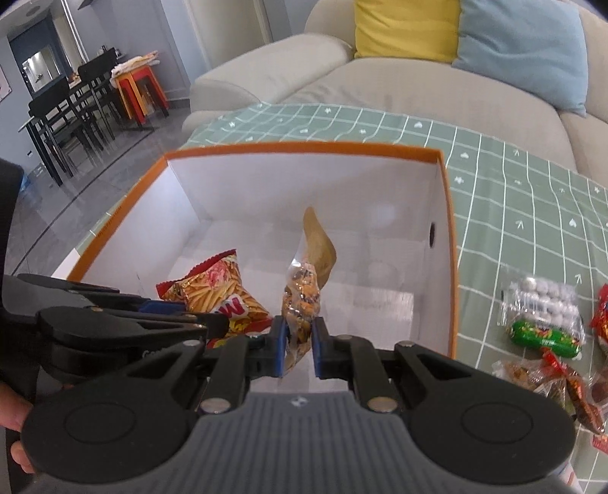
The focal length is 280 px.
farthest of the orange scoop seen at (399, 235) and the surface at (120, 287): no orange scoop in view
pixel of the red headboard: not in this picture
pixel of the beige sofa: (418, 83)
